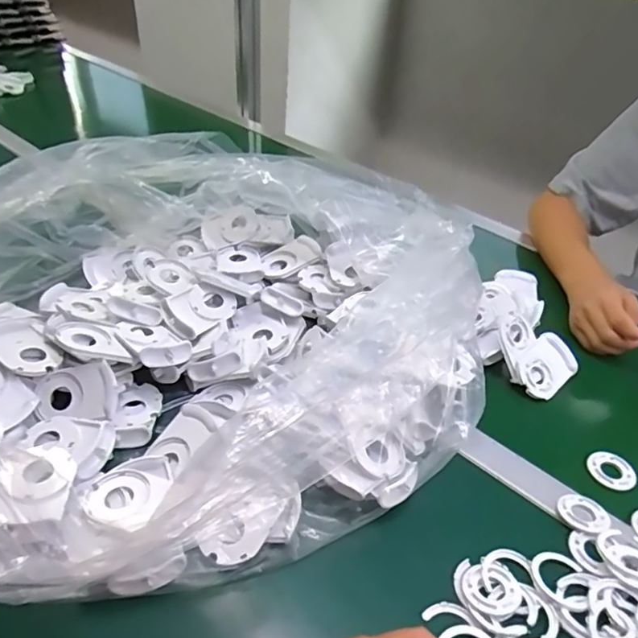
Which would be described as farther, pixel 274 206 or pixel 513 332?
pixel 274 206

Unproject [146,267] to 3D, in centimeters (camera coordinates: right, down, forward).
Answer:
(-20.8, -6.0, 63.6)

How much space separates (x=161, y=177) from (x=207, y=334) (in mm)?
316

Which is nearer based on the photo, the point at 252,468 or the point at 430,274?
the point at 252,468

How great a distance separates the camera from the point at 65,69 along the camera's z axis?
1814 millimetres

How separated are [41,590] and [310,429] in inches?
9.09

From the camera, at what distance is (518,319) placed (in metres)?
0.611

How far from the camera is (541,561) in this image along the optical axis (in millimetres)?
424

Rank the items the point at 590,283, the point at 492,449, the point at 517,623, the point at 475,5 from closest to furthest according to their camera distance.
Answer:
the point at 517,623 → the point at 492,449 → the point at 590,283 → the point at 475,5

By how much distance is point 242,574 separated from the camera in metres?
0.407

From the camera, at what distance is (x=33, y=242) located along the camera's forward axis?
2.221 feet

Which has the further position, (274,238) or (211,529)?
(274,238)

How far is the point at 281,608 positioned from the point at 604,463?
0.348 m

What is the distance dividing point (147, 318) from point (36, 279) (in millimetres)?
196

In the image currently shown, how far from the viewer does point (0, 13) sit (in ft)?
5.626

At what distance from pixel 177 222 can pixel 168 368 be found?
0.246 meters

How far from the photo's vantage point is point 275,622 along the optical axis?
44.6 cm

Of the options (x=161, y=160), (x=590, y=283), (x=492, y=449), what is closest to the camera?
(x=492, y=449)

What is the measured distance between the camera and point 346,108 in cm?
205.3

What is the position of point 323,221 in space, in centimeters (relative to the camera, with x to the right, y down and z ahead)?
(0.6, -11.7, 65.4)

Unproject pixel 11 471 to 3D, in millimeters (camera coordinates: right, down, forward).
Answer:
(-249, 125, 412)

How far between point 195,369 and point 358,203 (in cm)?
29.6

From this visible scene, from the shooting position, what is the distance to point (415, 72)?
1.941m
